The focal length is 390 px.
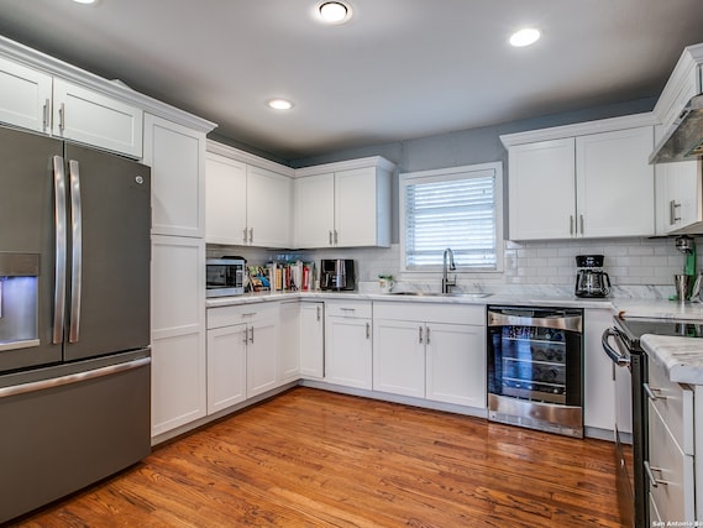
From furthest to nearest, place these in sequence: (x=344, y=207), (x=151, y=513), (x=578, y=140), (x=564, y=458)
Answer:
1. (x=344, y=207)
2. (x=578, y=140)
3. (x=564, y=458)
4. (x=151, y=513)

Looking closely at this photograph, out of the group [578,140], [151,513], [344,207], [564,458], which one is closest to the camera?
[151,513]

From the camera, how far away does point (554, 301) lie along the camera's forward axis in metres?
2.71

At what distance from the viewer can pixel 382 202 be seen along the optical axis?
3.89 m

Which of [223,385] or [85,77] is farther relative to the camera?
[223,385]

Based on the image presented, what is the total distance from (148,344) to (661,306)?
308cm

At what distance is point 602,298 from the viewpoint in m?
2.86

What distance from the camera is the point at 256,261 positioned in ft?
13.6

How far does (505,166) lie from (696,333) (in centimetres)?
244

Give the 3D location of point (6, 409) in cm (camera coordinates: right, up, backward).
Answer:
(-152, -64, -177)

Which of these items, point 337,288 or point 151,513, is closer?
point 151,513

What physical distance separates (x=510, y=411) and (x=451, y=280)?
50.9 inches

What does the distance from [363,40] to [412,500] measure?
248cm

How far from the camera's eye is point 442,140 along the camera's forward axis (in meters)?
3.79

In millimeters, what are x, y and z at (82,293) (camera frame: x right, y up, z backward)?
(-1348, -148, -1996)

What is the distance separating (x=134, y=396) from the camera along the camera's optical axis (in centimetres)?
226

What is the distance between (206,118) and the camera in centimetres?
340

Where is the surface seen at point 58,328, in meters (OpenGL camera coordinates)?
(-1.41, -0.31, -1.92)

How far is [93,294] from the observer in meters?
2.05

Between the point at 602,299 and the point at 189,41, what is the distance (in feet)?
10.4

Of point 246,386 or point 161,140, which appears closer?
point 161,140

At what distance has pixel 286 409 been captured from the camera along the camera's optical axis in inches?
127

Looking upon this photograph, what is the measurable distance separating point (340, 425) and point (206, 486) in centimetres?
103
